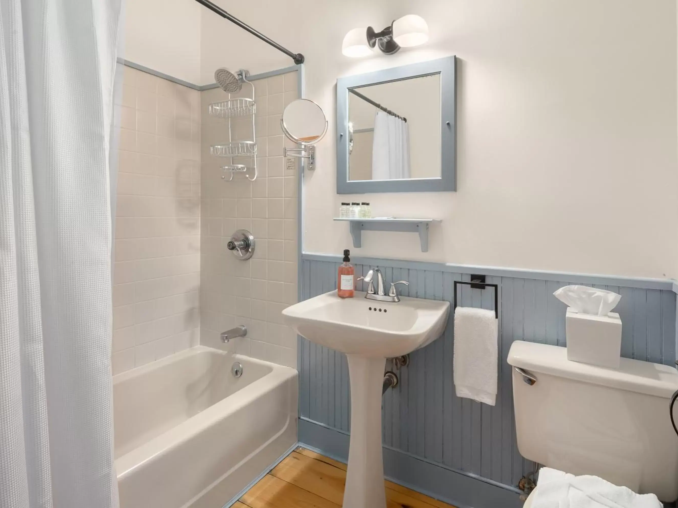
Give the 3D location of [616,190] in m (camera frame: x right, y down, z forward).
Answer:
(0.96, -0.22, 1.30)

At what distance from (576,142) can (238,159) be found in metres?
1.68

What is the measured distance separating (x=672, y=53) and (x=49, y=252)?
5.99ft

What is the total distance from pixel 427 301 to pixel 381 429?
566 mm

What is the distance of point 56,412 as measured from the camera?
820 mm

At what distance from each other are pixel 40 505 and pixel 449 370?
1371 millimetres

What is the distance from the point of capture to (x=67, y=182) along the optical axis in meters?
0.80

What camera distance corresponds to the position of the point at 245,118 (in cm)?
218

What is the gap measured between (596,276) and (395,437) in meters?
1.11

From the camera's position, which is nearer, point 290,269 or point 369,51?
point 369,51

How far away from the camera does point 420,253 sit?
1697mm

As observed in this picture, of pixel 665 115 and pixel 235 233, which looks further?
pixel 235 233

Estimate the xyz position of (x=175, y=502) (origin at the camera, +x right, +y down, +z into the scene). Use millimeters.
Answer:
(-592, 904, 1414)

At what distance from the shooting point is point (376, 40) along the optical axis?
170 centimetres

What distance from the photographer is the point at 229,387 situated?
221cm

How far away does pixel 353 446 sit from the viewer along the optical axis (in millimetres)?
1506

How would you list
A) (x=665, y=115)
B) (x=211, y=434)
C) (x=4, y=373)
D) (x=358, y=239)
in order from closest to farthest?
(x=4, y=373)
(x=665, y=115)
(x=211, y=434)
(x=358, y=239)

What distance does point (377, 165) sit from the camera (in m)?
1.77

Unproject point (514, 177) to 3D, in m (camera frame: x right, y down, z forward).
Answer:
(0.68, -0.30, 1.48)

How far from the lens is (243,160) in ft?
7.23

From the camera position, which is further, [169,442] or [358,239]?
[358,239]

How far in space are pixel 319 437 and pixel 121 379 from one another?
104cm

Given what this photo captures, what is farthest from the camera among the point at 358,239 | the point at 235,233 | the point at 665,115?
the point at 235,233
